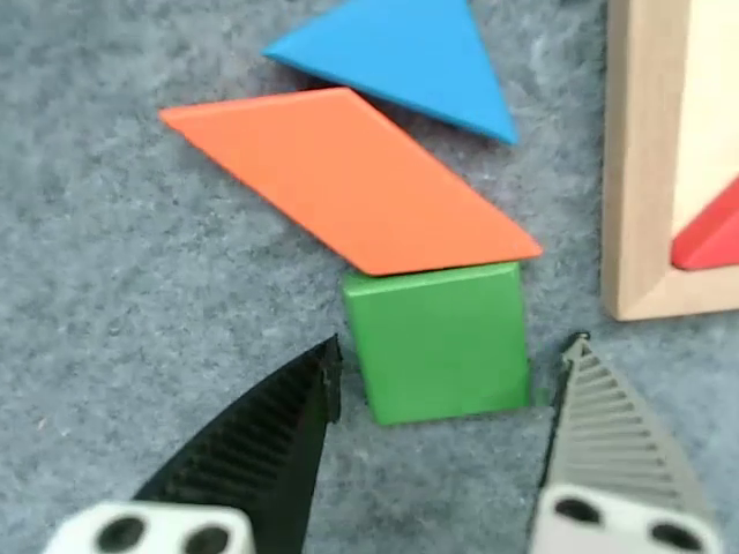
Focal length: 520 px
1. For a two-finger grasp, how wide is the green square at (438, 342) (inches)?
1.4 in.
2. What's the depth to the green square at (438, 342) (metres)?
0.106 m.
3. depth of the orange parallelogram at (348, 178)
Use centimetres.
9.5 cm.
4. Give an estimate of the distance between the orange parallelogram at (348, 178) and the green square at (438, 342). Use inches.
1.5 in.
